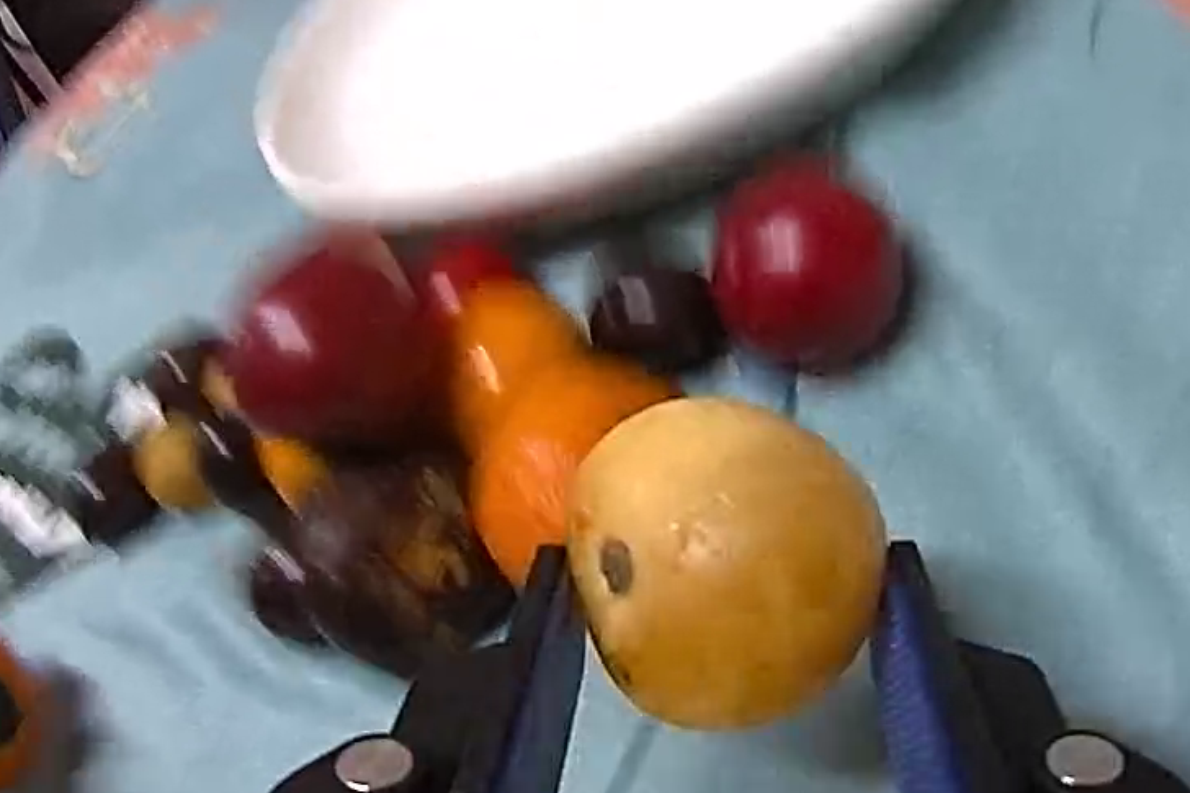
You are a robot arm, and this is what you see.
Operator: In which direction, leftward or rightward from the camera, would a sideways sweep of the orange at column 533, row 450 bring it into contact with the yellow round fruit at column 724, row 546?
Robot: rightward
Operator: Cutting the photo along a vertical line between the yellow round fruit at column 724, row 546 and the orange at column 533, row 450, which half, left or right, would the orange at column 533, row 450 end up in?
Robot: left
